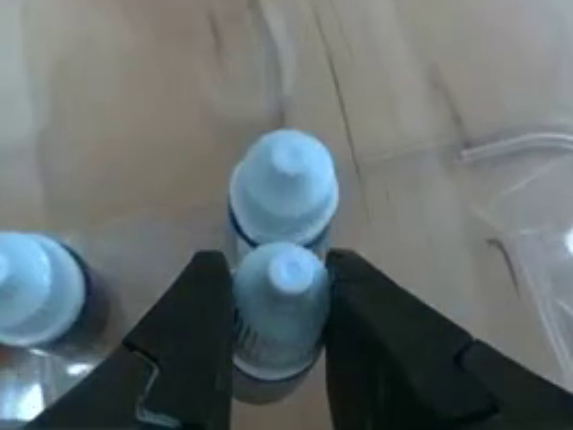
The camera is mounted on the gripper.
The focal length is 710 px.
Operator: Find the distance between the spot at pixel column 100, row 218 and the camera. In centimetres, please. A rough figure will do.
Robot: 15
Operator: What depth would a depth sensor at the camera report for the spot at pixel column 263, row 313, in centimetres? A rough figure will do.
Robot: 10
Operator: Looking at this photo, what's the depth of the spot at pixel column 181, row 281, in centimetres? A rough figure will do.
Robot: 9
Operator: What distance separates the spot at pixel column 42, row 253 from the camera, in centimetres? A rough figure will do.
Robot: 10
